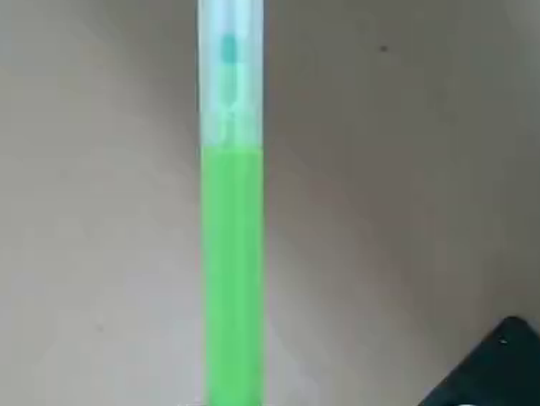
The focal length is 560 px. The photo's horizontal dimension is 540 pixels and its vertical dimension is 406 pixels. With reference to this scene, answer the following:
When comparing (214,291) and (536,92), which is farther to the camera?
(536,92)

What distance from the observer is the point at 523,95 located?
421 millimetres

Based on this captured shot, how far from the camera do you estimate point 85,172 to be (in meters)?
0.414

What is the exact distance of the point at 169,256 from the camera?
42.2 cm

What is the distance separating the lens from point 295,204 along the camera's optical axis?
422mm

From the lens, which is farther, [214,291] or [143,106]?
[143,106]

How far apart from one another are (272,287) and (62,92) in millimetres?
211

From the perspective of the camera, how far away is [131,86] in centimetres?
41.0

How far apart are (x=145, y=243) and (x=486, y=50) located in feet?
0.947

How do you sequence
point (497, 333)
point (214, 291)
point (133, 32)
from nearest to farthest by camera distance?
point (214, 291) < point (133, 32) < point (497, 333)

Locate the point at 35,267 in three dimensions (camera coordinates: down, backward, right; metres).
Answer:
(0.049, -0.419, -0.179)

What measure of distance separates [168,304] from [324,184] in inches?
5.94

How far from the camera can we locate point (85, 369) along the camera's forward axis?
426 millimetres

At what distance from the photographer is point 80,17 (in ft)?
1.328

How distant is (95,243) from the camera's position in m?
0.419

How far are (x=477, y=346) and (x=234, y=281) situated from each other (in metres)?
0.360

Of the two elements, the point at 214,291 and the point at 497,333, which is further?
the point at 497,333

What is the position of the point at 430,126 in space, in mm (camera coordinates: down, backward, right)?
(-56, -420, 119)

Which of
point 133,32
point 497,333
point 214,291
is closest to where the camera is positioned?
point 214,291

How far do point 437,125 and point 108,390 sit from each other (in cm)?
32.7

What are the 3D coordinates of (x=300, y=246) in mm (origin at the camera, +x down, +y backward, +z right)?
(33, -425, 23)

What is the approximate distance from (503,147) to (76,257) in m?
0.333

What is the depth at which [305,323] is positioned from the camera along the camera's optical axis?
430 mm
